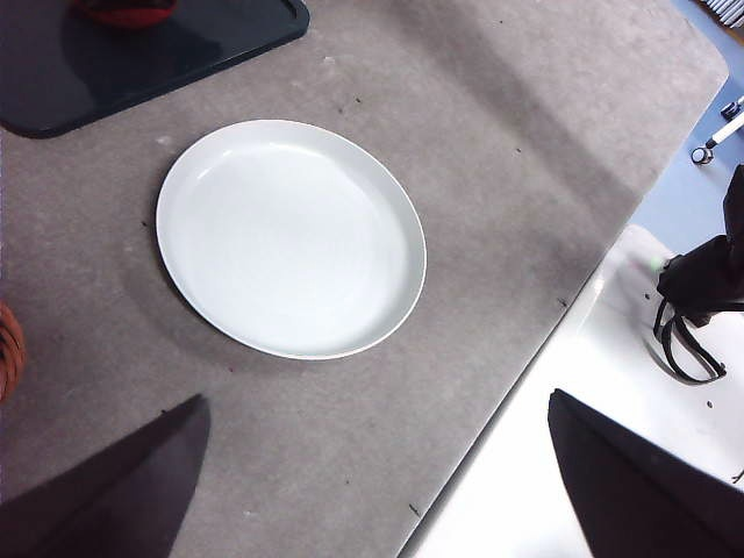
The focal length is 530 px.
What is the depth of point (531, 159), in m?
0.522
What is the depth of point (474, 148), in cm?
49.7
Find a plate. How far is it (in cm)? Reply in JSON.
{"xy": [291, 237], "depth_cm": 37.4}
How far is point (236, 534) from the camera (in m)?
0.286
